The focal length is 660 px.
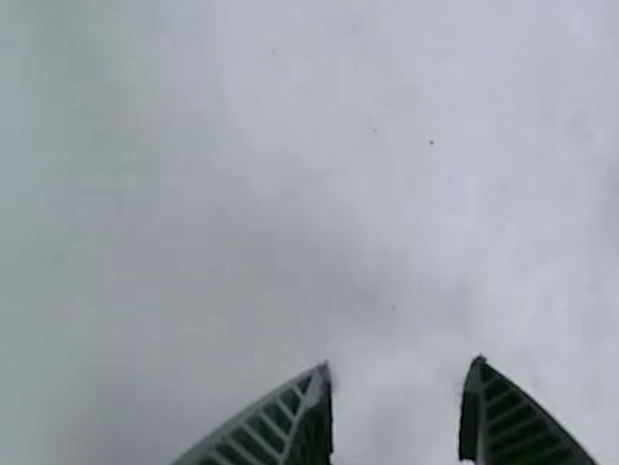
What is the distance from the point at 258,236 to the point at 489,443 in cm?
8.6

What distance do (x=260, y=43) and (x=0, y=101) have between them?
7.9 cm

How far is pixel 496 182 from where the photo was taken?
0.148 meters

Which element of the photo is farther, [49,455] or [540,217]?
[49,455]

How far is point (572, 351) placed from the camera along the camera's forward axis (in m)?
0.145

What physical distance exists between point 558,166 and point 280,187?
0.218 feet

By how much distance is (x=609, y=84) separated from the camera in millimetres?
138

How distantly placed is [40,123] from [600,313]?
0.504 ft

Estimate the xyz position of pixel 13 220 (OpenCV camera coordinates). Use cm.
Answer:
(-8.3, -0.3, 19.8)

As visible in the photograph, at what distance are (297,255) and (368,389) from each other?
38mm

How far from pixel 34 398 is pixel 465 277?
133 millimetres

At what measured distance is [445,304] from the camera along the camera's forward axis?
155mm

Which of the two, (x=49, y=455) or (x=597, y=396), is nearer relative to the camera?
(x=597, y=396)

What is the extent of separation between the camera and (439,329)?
0.156 meters

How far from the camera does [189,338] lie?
181 mm

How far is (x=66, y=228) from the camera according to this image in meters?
0.192

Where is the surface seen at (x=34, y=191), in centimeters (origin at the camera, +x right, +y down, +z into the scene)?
(-7.6, -1.1, 19.4)

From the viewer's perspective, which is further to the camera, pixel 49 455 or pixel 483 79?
pixel 49 455

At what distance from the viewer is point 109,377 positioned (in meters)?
0.191

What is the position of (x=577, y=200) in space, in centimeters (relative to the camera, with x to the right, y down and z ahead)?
(5.9, -0.7, 14.2)

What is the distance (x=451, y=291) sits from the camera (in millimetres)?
154
